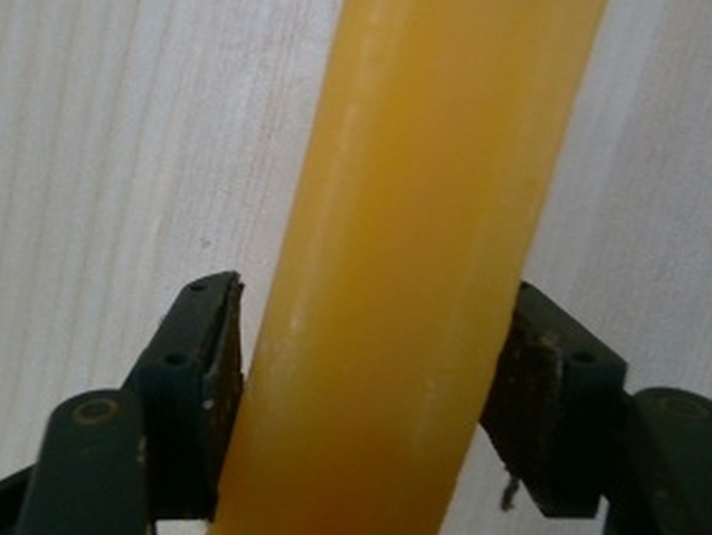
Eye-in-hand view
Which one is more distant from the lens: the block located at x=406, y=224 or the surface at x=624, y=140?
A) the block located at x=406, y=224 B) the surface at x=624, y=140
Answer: B) the surface at x=624, y=140
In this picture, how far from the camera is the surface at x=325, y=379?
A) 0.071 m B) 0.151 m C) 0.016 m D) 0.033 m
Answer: A) 0.071 m
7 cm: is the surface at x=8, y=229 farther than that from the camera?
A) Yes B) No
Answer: A) Yes
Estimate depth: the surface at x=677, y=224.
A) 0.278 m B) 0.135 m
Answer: B) 0.135 m
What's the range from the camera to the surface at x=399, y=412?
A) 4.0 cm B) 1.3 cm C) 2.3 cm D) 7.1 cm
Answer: D) 7.1 cm
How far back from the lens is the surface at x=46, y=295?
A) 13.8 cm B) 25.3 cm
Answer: A) 13.8 cm
